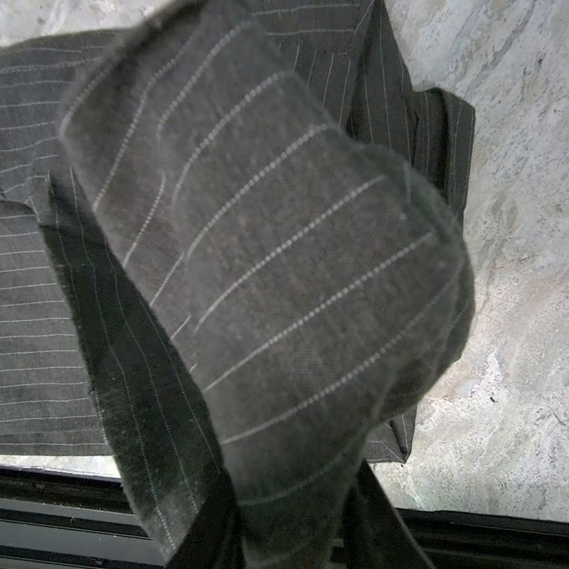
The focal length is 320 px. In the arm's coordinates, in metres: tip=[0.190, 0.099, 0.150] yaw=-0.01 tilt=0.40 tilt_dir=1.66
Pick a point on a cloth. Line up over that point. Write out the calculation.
Cloth: pixel (87, 155)
Going straight down, the gripper lands at: (296, 338)
Gap right in the picture ≈ -0.044 m
Gap up in the picture ≈ 0.078 m
Picture right, in the arm's axes = (cos(yaw), sin(yaw)) = (cos(-0.01), sin(-0.01)) = (1.000, -0.010)
Picture up, in the arm's axes = (-sin(yaw), cos(yaw)) = (0.010, 1.000)
Move = gap right × picture right + gap up × picture up = -0.044 × (1.000, -0.010) + 0.078 × (0.010, 1.000) = (-0.043, 0.078) m
New position = tip + move = (0.190, 0.099) + (-0.043, 0.078) = (0.147, 0.177) m
Length of the move = √((-0.043)² + 0.078²) = 0.089 m
Lined up already (within 0.02 m)? 0.089 ≥ 0.02, so no
